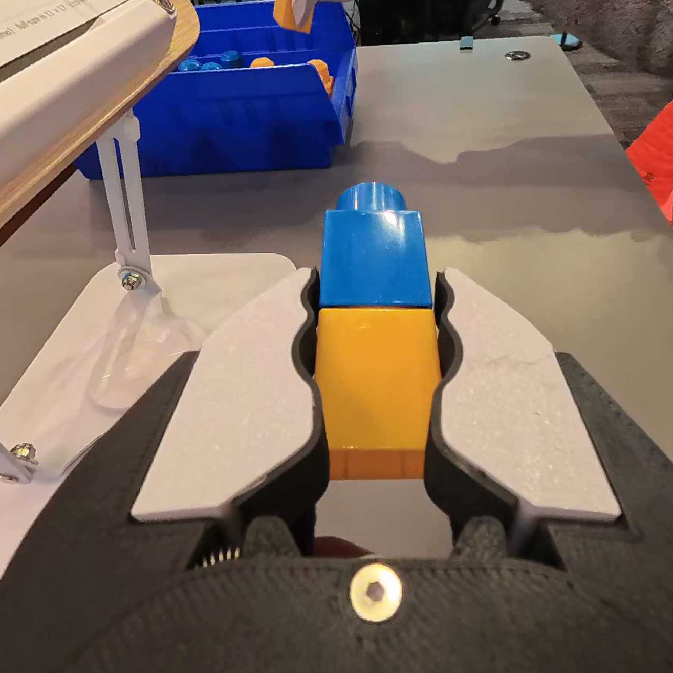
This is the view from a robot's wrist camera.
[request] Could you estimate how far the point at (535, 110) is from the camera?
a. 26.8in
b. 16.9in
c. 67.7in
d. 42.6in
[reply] b
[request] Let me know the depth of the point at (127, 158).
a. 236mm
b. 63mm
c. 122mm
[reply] a
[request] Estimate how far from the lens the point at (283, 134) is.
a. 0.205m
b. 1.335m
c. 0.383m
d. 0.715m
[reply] c
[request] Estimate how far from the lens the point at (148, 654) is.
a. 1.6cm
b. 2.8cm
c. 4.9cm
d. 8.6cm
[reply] c
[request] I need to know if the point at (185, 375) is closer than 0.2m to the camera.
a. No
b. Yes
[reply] b
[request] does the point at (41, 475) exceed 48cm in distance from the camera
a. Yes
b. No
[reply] b
